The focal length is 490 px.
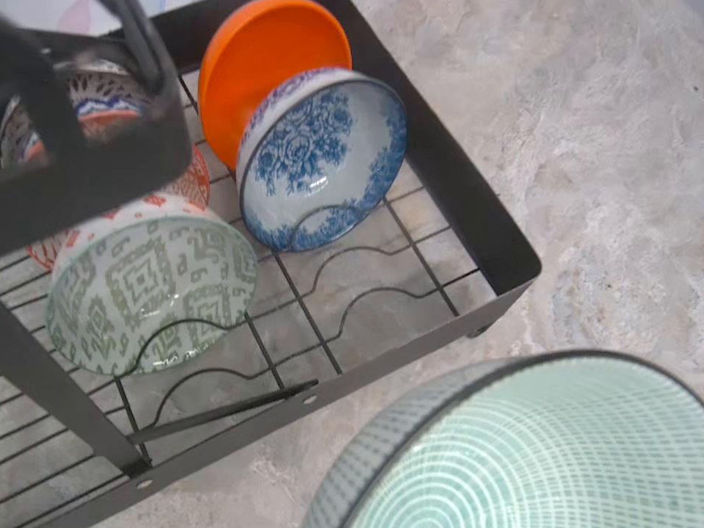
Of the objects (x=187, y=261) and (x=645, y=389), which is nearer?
(x=645, y=389)

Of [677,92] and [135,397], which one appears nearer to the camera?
[135,397]

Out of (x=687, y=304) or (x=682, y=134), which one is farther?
(x=682, y=134)

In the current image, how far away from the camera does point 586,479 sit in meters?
0.130

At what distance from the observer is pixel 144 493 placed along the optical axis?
0.246 meters

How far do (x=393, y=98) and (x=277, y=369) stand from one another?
0.171m

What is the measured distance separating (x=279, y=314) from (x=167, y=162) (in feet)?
0.813

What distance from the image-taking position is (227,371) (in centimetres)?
31.3

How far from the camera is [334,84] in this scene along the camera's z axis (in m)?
0.278

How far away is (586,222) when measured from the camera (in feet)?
1.343

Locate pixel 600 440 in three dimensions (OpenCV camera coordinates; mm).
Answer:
(61, 42, 126)

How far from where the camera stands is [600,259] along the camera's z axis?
1.298 ft

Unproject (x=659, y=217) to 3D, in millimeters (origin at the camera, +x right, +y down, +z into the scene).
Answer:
(231, -29, 421)

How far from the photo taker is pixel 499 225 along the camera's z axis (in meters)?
0.326

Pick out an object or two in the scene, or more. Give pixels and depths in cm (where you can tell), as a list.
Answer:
- blue-and-white floral bowl (321,167): 37.2 cm
- orange bowl (266,51): 35.1 cm
- green-patterned bowl (148,293)

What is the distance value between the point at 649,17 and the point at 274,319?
446 millimetres

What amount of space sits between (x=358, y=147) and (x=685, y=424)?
276 mm

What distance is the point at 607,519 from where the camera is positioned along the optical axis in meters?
0.129
